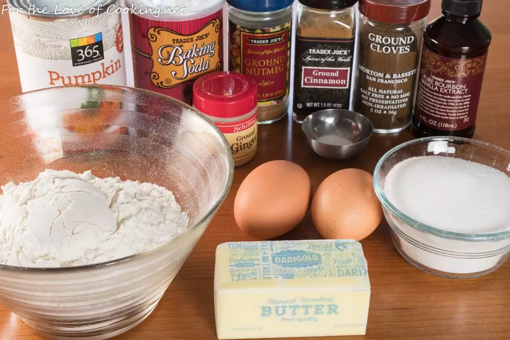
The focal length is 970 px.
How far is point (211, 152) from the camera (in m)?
0.623
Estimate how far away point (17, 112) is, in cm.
64.7
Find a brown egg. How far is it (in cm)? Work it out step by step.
Pixel: (272, 199)
Edge pixels: (244, 231), (302, 167)
Apparent span = √((302 − 244)² + (231 − 167)²) = 86 px
Physical span ≈ 5.6 cm
Depth = focal length × physical span ÷ apparent span = 970 × 5.6 ÷ 86 = 63.2 cm
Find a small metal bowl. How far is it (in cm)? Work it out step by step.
Pixel: (337, 133)
Edge pixels: (303, 131), (371, 134)
Apparent span = √((371 − 303)² + (134 − 131)²) = 68 px
Physical span ≈ 5.2 cm
Depth = focal length × physical span ÷ apparent span = 970 × 5.2 ÷ 68 = 74.2 cm
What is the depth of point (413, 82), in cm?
73.8
